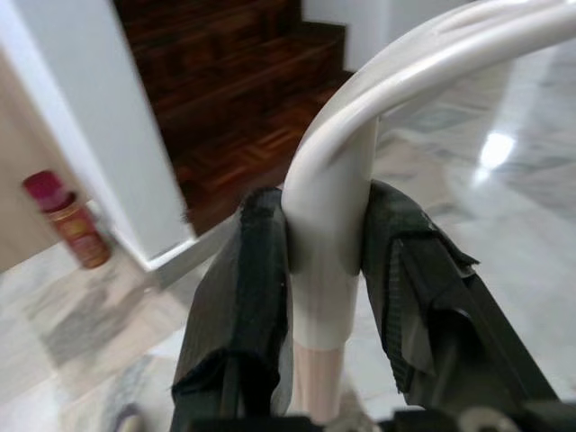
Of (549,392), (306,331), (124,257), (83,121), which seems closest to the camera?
(549,392)

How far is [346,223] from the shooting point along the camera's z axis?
0.268 ft

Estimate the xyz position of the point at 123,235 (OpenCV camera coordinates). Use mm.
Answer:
(-452, 65, 1003)

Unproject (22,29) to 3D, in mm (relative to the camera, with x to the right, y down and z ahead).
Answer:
(-423, -290, 583)

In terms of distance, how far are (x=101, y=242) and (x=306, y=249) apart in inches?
44.28

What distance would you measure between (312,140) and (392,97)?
1.7 centimetres

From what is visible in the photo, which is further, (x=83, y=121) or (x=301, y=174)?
(x=83, y=121)

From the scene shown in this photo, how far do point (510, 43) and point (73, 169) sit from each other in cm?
124.2

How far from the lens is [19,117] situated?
95.2 cm

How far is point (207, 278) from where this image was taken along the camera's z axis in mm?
67

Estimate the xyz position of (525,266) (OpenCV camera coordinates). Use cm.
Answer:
(59.7, 13.9, 91.7)

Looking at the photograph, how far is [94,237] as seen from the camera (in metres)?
1.037

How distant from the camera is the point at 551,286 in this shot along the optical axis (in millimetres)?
873

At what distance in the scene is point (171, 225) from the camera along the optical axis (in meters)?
0.933

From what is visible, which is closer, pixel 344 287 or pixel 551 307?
pixel 344 287

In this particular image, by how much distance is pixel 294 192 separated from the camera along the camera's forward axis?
78 millimetres

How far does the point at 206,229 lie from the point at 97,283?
1.156 ft

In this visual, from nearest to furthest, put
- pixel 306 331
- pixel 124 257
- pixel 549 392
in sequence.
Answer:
pixel 549 392 < pixel 306 331 < pixel 124 257

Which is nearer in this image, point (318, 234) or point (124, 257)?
point (318, 234)

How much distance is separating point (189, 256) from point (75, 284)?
0.350m

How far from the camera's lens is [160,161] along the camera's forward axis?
84.3 centimetres

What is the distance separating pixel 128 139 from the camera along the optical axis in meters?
0.782

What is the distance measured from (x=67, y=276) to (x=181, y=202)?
0.457 meters
